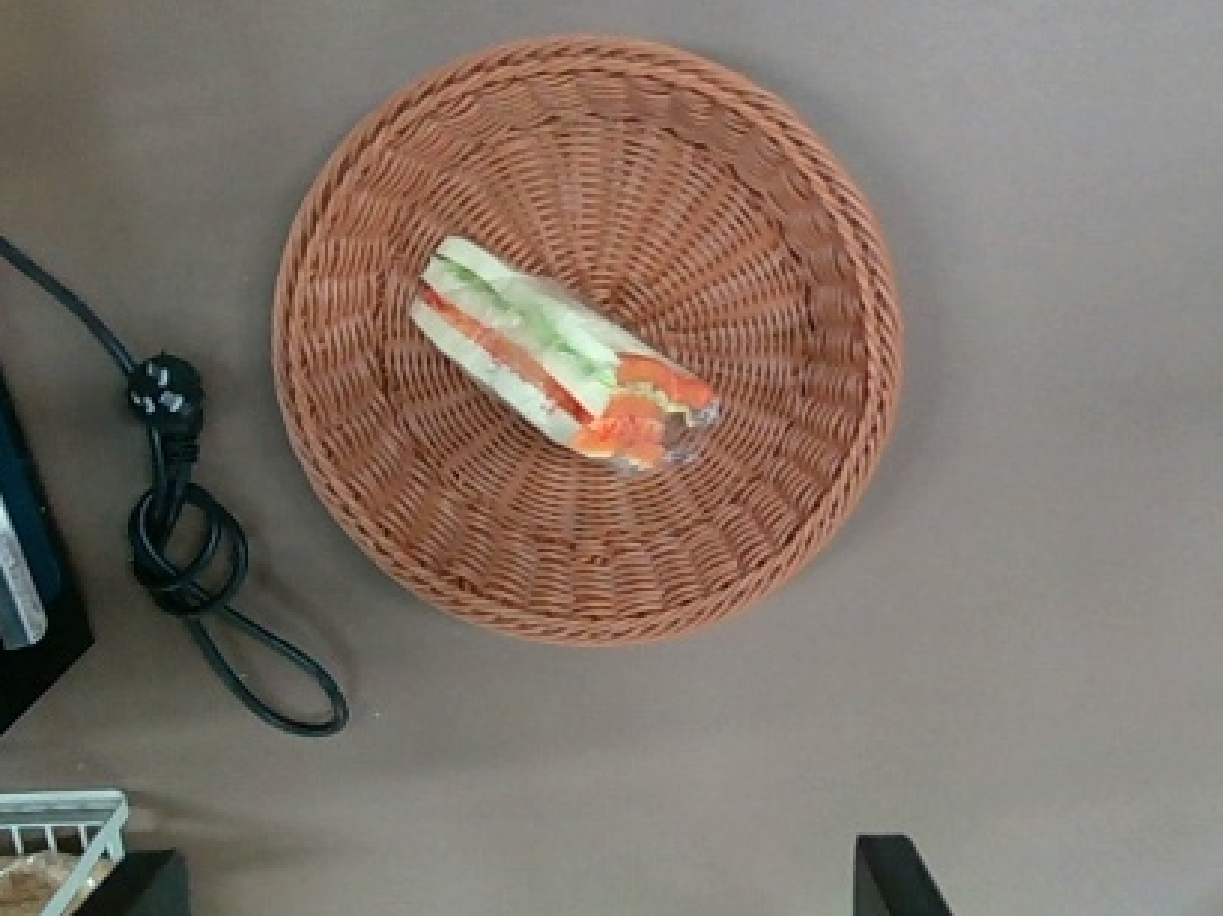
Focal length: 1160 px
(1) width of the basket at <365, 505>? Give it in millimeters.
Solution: 297 mm.
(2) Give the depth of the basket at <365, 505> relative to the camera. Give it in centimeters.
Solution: 56.8 cm.
